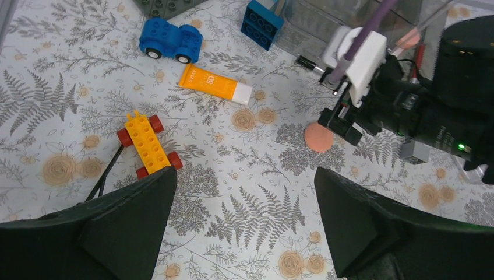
With 0.12 m more along my pointing direction, would I still be short of the orange tube? Yes or no?
Answer:
Yes.
